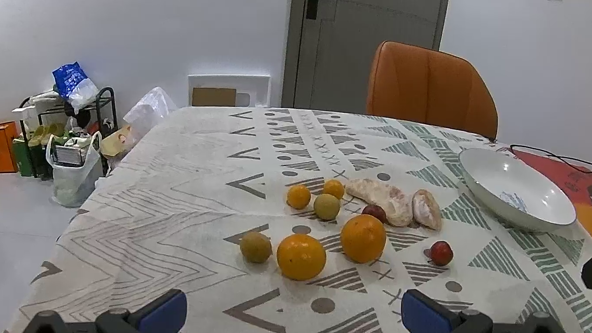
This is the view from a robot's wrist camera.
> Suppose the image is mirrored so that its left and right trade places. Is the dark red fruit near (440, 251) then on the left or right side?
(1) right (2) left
(2) left
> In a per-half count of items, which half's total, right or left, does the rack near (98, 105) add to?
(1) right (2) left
(2) left
